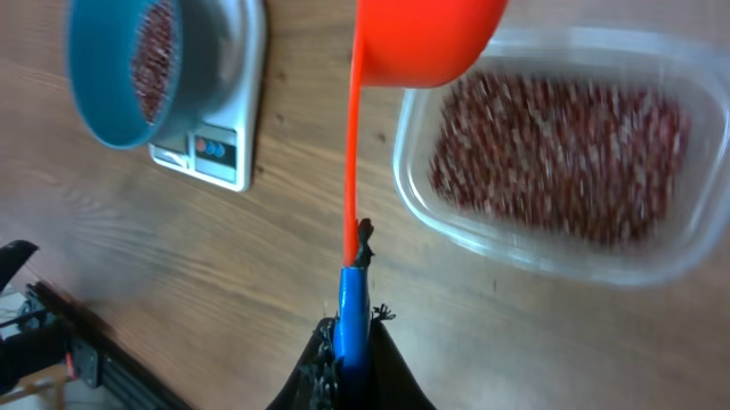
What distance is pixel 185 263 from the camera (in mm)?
452

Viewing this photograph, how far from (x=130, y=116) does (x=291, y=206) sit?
18.1 centimetres

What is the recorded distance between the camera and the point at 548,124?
0.735 ft

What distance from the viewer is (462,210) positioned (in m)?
0.239

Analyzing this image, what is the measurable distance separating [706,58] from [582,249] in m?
0.108

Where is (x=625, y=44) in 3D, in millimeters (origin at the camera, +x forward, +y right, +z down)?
(171, 123, -74)

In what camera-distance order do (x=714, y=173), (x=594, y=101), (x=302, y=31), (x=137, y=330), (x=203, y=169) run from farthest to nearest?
(x=137, y=330) → (x=203, y=169) → (x=302, y=31) → (x=594, y=101) → (x=714, y=173)

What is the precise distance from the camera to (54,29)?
0.557m

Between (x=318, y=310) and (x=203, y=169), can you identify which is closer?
(x=318, y=310)

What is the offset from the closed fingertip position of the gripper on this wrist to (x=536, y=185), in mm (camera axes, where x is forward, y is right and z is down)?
(133, 108, -46)

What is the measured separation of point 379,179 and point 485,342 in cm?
15.3

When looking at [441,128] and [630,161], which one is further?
[441,128]

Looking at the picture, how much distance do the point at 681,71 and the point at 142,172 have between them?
534mm

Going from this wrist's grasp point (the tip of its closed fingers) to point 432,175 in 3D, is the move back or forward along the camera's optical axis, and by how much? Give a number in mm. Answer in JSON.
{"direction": "forward", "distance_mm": 151}

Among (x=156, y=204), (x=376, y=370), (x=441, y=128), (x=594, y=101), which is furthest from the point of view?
(x=156, y=204)

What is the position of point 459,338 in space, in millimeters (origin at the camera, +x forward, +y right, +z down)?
(291, 77, 107)

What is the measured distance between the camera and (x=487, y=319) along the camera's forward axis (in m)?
0.279

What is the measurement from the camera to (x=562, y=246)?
0.701 ft

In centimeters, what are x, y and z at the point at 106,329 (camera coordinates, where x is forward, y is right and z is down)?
(56.4, -39.2, 19.5)

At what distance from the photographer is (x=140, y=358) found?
0.524 m

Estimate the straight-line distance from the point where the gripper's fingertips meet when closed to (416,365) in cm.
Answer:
24.4

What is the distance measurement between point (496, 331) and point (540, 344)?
1.18 inches

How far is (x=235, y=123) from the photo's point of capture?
357 millimetres

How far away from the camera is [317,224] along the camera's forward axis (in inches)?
13.73

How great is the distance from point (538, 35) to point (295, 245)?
0.267 m

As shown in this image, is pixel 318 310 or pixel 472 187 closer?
pixel 472 187

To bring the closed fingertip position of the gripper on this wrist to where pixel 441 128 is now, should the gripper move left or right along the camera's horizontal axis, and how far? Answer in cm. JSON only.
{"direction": "right", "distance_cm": 5.4}
